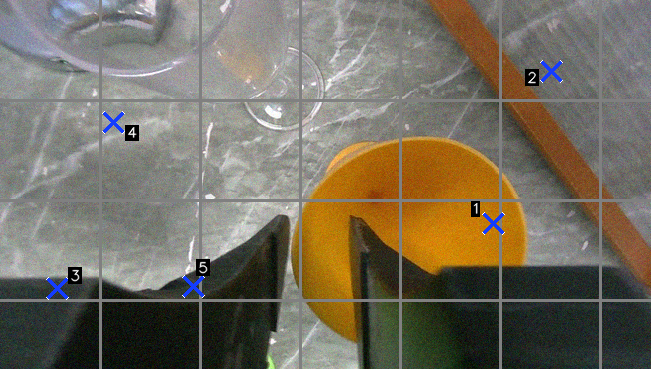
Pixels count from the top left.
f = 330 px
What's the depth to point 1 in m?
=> 0.132m
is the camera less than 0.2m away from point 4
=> no
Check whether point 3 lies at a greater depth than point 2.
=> no
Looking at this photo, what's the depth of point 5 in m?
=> 0.071m
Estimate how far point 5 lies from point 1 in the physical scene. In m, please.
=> 0.112m
